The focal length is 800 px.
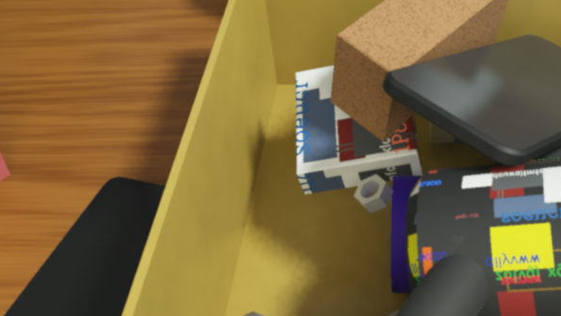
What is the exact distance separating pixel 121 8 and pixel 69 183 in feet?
0.71

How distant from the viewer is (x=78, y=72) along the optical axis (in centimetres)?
63.3

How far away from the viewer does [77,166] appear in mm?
550

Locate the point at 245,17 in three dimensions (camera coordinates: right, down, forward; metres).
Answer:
(-0.021, -0.084, 0.482)

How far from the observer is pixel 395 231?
397 millimetres

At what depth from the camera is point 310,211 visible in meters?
0.49

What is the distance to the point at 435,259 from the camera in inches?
12.42

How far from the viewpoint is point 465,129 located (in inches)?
13.08

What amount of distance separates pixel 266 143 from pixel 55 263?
157mm

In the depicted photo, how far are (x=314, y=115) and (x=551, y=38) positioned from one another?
0.19 meters

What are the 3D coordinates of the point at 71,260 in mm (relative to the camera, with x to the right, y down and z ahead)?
(-122, 60, 475)

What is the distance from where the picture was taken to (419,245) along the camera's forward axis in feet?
1.05

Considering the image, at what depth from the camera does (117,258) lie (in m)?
0.47

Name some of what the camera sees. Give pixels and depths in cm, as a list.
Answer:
- nut (369,188): 41.3 cm
- box (415,35): 39.9 cm
- phone (512,97): 37.0 cm
